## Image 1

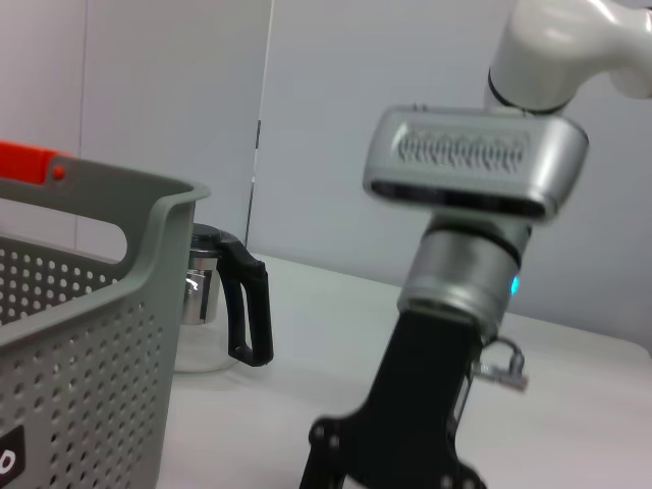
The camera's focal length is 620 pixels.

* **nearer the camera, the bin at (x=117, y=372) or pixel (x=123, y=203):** The bin at (x=117, y=372).
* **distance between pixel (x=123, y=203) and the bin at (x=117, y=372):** 5 inches.
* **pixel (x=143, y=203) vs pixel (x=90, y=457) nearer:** Pixel (x=90, y=457).
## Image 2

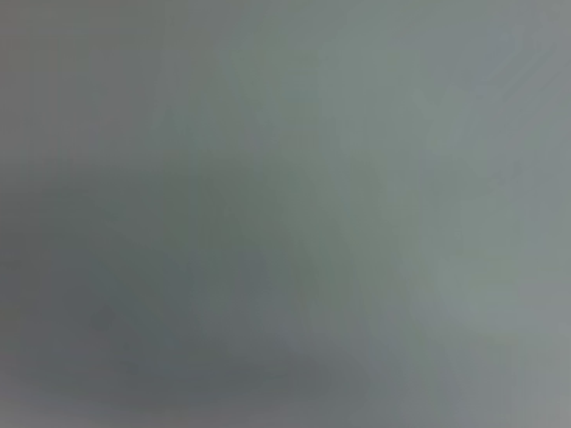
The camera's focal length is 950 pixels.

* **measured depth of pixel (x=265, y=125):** 8 inches.
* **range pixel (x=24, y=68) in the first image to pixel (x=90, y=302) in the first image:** 14 inches.
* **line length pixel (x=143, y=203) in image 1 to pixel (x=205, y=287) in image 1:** 7 inches.
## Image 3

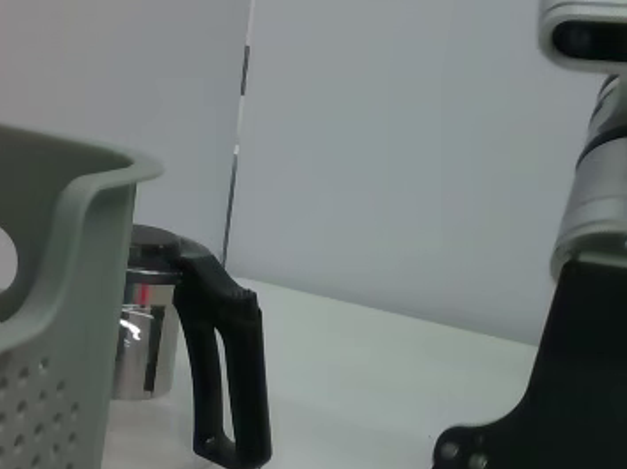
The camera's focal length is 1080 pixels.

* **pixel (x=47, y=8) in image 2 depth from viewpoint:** 8 inches.
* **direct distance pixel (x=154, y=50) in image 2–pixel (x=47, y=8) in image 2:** 1 inch.
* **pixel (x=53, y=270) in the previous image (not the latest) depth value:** 8 inches.
